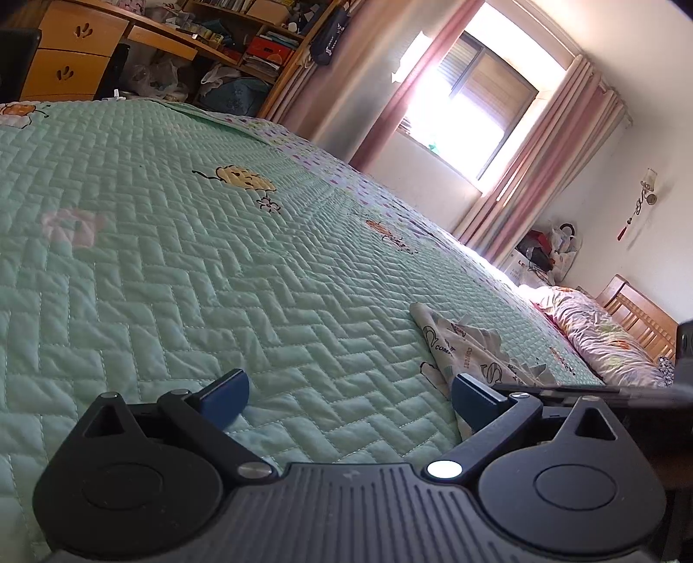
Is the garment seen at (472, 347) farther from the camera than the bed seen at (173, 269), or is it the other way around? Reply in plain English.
That would be the garment.
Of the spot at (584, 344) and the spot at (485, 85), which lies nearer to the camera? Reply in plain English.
The spot at (584, 344), it seems.
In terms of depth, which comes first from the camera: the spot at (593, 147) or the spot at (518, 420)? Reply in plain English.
The spot at (518, 420) is nearer the lens.
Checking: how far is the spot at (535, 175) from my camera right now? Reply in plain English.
Roughly 2.12 m from the viewpoint.
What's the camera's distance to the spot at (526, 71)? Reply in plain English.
Approximately 2.24 m.
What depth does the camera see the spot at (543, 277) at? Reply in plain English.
2.12 m, roughly.
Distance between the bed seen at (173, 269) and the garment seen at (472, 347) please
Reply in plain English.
0.28 m or so.
